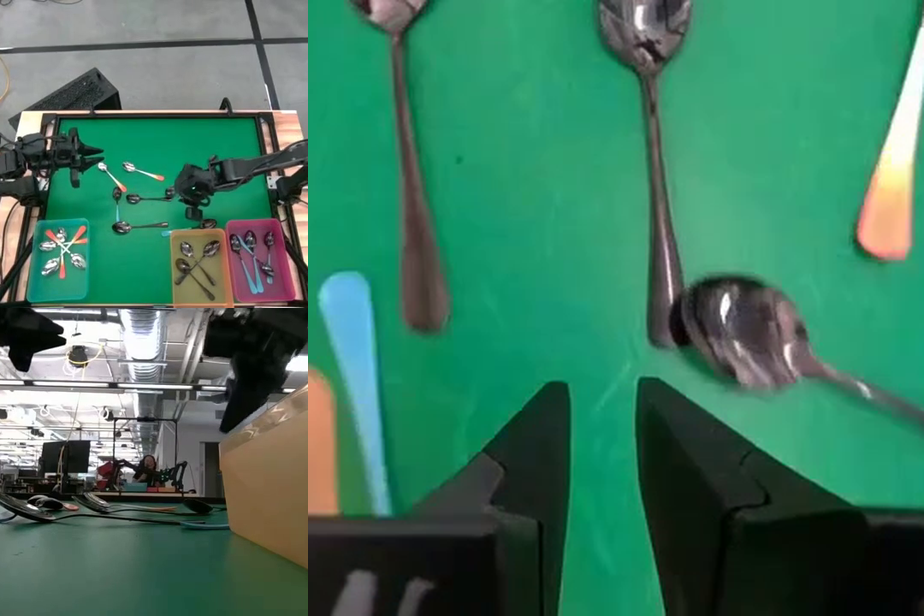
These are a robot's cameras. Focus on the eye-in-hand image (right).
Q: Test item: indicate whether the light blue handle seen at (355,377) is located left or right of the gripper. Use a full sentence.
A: In this image, the light blue handle seen at (355,377) sits on the gripper's left.
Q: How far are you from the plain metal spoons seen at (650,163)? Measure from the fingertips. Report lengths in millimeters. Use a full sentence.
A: Measured at the fingertips, my distance to the plain metal spoons seen at (650,163) is 148 millimeters.
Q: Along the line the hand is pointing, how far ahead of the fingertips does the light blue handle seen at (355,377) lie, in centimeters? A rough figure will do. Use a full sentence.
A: Depth-wise, along the approach, the light blue handle seen at (355,377) lies in front of the fingers by 10 centimeters.
